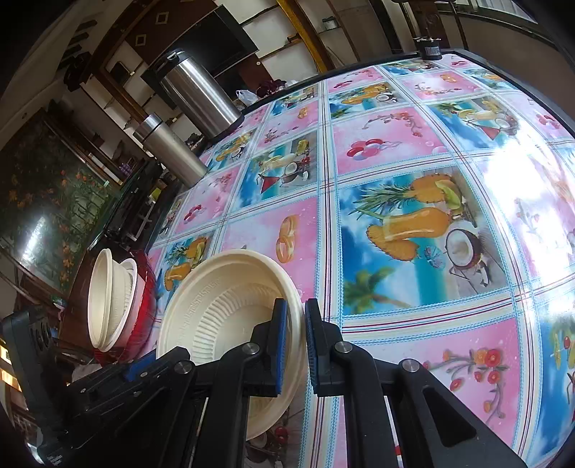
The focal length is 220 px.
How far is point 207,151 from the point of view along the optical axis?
1.734 feet

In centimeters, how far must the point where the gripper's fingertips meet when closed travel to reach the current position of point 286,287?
1.7

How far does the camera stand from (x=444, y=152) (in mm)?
174

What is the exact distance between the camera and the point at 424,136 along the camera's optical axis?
196 mm

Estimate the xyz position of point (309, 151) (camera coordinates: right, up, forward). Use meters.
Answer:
(0.021, 0.129, 0.277)

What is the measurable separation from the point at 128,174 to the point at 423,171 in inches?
145.79

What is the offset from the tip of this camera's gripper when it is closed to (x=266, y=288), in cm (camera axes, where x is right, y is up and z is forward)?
(-2.1, 0.7, 3.1)

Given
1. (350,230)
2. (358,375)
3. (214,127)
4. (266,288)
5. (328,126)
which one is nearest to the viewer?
(358,375)

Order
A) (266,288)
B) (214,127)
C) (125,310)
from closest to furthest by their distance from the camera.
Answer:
(266,288) → (125,310) → (214,127)

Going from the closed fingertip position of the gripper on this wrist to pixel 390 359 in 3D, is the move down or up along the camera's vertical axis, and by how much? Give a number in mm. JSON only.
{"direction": "down", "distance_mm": 34}

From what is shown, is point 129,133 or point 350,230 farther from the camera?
point 129,133

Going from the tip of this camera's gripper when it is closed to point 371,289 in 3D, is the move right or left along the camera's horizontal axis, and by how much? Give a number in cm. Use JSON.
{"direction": "right", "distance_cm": 5.4}

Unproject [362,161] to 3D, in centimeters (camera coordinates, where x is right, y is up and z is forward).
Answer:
(7.4, 9.4, 22.0)

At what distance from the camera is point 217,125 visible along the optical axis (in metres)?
0.50

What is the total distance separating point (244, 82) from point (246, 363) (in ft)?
8.53

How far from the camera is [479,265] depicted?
115 millimetres

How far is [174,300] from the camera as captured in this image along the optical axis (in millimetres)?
176

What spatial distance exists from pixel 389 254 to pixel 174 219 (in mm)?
390

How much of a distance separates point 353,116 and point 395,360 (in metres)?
0.31

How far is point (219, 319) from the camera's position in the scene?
7.42 inches

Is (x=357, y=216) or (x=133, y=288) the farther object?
(x=133, y=288)

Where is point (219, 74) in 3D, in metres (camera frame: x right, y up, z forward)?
(-0.782, 1.811, 1.697)

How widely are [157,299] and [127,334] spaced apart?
8.4cm

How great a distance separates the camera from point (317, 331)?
3.54 inches

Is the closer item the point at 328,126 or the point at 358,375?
the point at 358,375

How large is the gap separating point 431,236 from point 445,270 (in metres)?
0.03

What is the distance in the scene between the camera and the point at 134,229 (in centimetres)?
166.3
